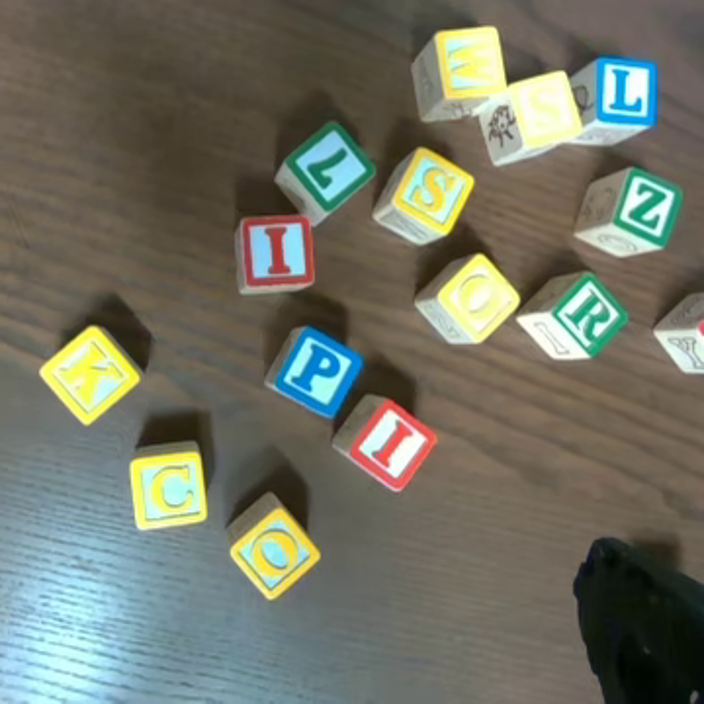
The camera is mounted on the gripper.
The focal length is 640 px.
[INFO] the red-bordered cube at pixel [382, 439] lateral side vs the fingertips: right
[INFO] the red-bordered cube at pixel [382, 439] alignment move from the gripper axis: 0.052 meters to the right and 0.082 meters down
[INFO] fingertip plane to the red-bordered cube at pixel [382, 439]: 0.160 meters
